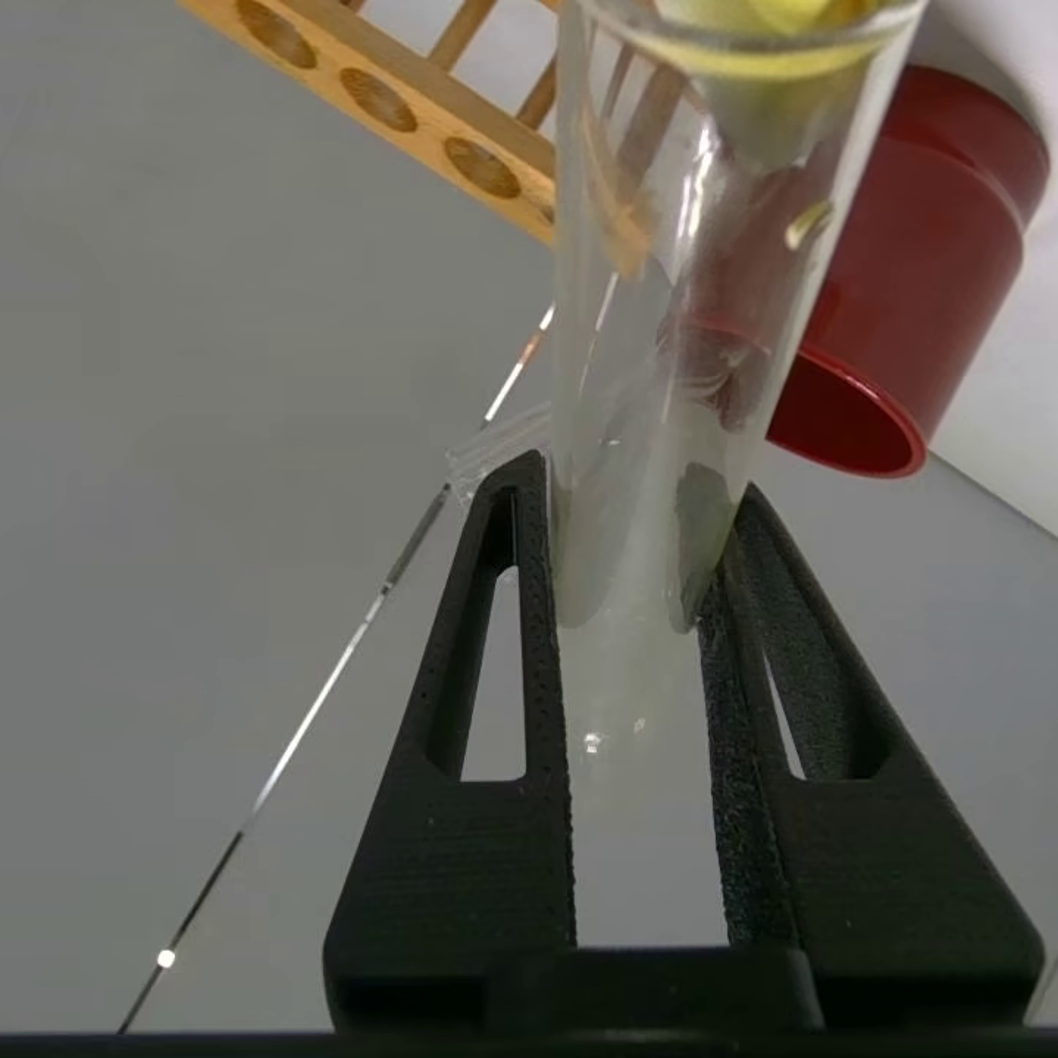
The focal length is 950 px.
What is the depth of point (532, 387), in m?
0.450
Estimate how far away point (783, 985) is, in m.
0.060
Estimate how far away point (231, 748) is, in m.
0.430
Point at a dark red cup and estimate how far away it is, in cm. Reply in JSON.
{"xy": [926, 259], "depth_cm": 23.9}
